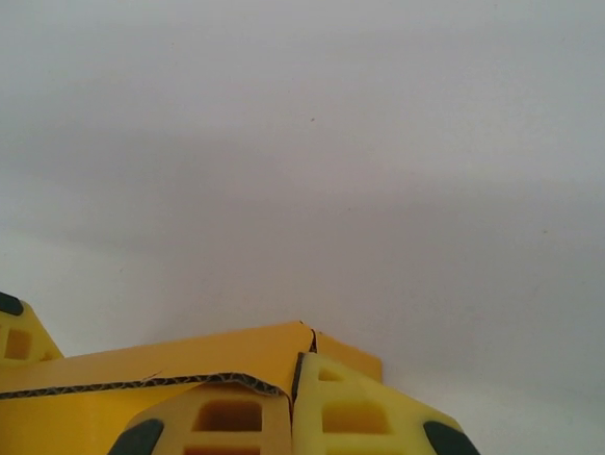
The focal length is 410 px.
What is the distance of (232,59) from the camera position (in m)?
0.312

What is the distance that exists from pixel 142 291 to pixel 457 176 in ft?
0.664

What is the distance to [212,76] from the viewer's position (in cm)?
31.3

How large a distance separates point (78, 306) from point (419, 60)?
27.6 centimetres

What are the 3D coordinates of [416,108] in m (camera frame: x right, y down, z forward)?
(0.068, -0.071, 0.243)

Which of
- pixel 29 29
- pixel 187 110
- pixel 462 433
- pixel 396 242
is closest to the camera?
pixel 462 433

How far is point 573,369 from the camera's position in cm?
17.2

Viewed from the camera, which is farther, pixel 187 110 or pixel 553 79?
pixel 187 110

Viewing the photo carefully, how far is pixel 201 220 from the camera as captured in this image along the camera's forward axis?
265 millimetres

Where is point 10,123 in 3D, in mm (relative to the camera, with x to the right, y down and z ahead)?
(-282, -101, 383)

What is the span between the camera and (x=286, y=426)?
63 millimetres

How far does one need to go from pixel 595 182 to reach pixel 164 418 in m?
0.216

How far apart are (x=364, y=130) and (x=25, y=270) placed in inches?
10.66

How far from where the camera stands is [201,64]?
0.322 metres

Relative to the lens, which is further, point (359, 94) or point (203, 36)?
point (203, 36)

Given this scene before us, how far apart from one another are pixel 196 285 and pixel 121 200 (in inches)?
3.98

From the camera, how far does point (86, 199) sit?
308 mm

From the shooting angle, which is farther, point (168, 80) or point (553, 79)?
point (168, 80)

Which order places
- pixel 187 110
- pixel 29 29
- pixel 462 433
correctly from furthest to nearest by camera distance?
pixel 29 29 → pixel 187 110 → pixel 462 433

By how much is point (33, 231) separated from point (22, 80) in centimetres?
19.2

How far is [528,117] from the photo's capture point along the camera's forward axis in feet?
0.718

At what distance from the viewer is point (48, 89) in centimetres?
38.3

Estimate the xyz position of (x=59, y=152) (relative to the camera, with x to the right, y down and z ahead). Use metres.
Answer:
(-0.208, -0.064, 0.341)
